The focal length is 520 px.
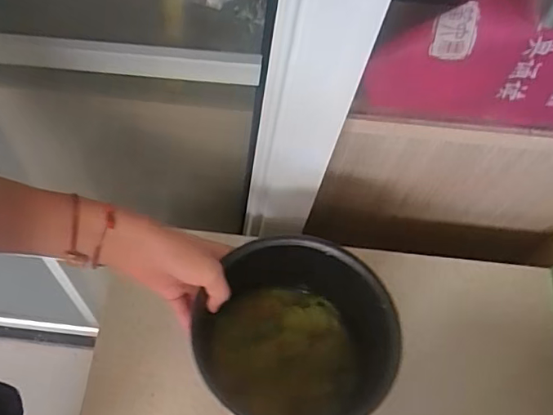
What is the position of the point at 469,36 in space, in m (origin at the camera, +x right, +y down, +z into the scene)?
(0.165, -0.149, 0.487)

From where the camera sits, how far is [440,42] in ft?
1.61

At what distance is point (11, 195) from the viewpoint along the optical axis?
39.3 centimetres

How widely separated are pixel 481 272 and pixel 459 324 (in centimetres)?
7.4

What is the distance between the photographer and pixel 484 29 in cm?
50.5

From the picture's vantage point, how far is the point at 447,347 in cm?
60.4

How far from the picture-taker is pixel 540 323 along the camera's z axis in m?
0.63

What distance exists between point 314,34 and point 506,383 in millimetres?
419

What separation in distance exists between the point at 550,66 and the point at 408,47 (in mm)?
126

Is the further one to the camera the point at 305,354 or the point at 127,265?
the point at 305,354

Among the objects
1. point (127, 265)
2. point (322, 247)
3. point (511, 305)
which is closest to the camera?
point (127, 265)

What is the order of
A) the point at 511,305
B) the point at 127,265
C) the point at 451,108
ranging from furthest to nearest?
the point at 511,305, the point at 451,108, the point at 127,265

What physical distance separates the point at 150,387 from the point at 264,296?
0.16 meters

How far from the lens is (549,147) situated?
59.9 centimetres

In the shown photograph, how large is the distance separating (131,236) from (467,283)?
0.41 metres

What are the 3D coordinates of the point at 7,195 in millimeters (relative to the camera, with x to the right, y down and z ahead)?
(-217, -10, 392)

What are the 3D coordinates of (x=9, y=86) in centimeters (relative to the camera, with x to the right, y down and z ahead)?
(-28.7, -13.1, 52.4)

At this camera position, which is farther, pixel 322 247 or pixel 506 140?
pixel 506 140

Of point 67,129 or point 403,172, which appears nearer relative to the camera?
point 67,129

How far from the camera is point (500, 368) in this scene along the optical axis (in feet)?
1.95

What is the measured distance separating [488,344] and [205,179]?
14.58 inches

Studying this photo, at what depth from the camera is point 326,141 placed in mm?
535

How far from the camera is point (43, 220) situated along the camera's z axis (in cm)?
40.3
